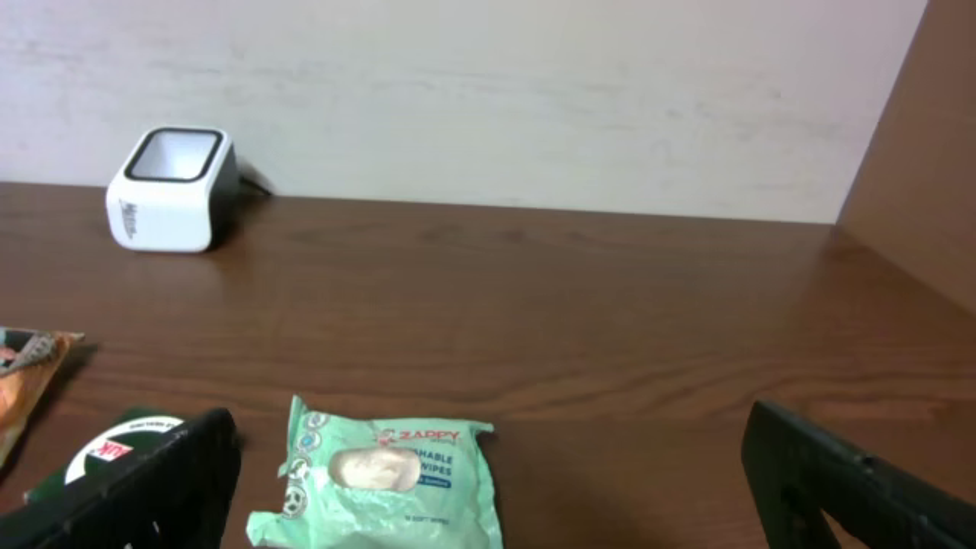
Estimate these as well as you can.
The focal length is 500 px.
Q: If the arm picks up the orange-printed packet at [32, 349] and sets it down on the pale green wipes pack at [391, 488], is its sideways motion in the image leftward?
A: no
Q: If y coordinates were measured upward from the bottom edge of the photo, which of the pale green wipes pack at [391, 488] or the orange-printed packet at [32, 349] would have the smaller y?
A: the pale green wipes pack
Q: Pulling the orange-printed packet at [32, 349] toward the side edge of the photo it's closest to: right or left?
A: left
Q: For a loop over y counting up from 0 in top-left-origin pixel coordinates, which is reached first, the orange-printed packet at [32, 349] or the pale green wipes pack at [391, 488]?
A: the orange-printed packet
